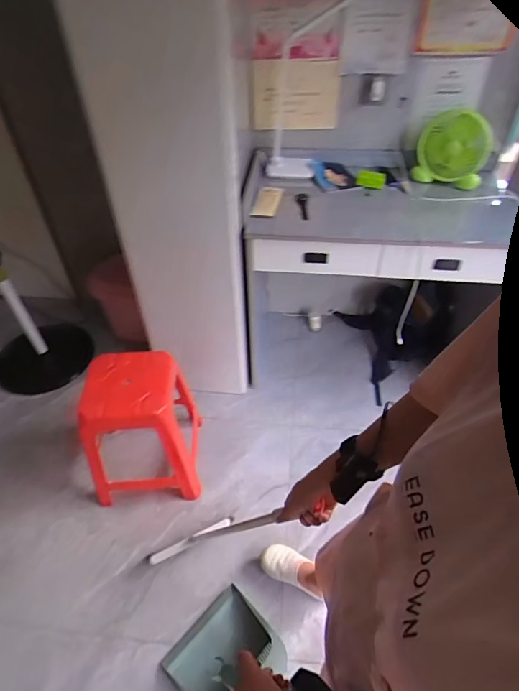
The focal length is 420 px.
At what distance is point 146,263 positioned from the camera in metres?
1.741

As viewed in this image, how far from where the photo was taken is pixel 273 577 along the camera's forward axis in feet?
4.005

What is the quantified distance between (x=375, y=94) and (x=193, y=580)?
5.029 feet

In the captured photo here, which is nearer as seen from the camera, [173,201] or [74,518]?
[74,518]

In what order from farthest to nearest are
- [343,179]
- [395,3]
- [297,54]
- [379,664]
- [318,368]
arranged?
1. [318,368]
2. [343,179]
3. [297,54]
4. [395,3]
5. [379,664]

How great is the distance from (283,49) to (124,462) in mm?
1458

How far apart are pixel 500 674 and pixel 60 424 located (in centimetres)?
169.4

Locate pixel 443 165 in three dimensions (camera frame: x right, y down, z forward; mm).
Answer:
(585, -571, 1346)

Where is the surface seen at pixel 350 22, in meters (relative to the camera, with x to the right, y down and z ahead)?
(0.248, -0.880, 1.155)

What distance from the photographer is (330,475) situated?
609 millimetres

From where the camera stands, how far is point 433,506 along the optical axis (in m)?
0.301

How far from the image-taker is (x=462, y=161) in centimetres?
132.6

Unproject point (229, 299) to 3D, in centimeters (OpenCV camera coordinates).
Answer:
(-13.1, -20.4, 186.6)

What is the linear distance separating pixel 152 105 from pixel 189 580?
1.410 meters

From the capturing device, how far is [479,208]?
1278mm

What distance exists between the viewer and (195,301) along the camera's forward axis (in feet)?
6.036

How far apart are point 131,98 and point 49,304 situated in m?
1.018

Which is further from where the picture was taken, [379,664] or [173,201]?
[173,201]

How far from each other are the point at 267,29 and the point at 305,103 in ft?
0.774

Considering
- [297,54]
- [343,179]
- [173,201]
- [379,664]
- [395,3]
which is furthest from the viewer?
[173,201]

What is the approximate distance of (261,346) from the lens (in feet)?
6.264

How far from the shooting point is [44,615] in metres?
1.185

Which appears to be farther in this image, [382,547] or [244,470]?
[244,470]
